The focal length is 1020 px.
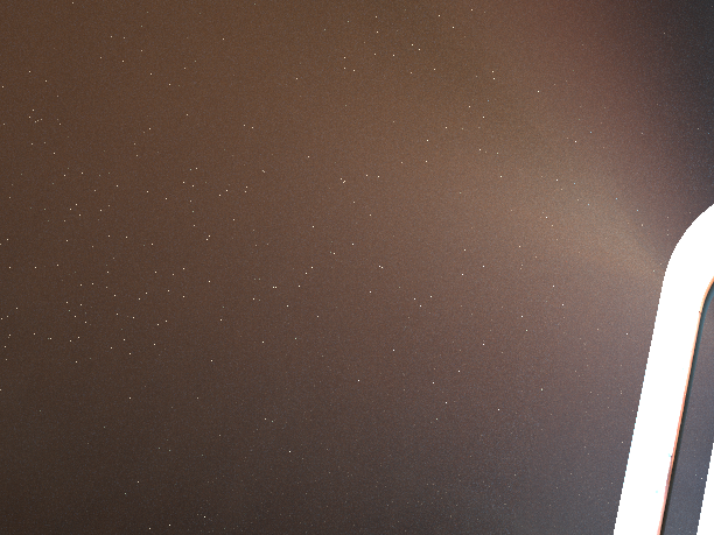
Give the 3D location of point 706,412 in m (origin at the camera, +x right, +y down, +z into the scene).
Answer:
(2.32, 0.96, 6.81)

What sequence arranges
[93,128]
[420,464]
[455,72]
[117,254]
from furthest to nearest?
[420,464] → [455,72] → [117,254] → [93,128]

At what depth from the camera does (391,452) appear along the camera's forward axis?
7.68 ft

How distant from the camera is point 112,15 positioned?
131cm

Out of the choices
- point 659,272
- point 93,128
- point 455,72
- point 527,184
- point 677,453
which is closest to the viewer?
point 93,128

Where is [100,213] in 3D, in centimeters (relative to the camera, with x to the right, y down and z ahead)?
(-34, -7, 136)

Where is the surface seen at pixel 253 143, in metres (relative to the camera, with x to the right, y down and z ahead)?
(-0.17, -0.20, 1.64)

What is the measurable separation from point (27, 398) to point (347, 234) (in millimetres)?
795

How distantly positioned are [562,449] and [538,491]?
0.25 m

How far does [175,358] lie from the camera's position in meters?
1.57

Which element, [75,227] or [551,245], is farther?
[551,245]

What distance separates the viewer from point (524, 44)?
8.38 feet

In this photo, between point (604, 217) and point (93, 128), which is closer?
point (93, 128)

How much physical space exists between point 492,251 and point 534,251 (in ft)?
1.16

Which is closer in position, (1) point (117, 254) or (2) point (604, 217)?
(1) point (117, 254)

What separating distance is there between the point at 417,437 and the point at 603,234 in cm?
152

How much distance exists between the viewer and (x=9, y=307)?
4.13ft

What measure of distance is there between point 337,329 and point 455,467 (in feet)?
2.88

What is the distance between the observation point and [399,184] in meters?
2.13

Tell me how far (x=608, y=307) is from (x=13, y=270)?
9.85 feet

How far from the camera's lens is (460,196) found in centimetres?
243

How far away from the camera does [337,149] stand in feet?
6.16

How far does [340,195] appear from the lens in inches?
75.5
